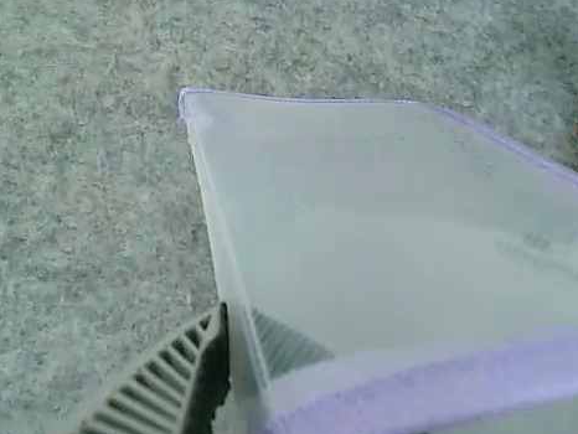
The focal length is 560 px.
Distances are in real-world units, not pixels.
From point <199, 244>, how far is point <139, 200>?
34 millimetres
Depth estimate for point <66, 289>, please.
235 millimetres
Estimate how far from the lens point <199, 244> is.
253 millimetres
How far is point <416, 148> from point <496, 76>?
73 millimetres
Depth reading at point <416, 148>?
289 millimetres
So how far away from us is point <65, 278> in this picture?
237 millimetres
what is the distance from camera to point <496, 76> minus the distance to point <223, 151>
67 millimetres
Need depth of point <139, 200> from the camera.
253 millimetres
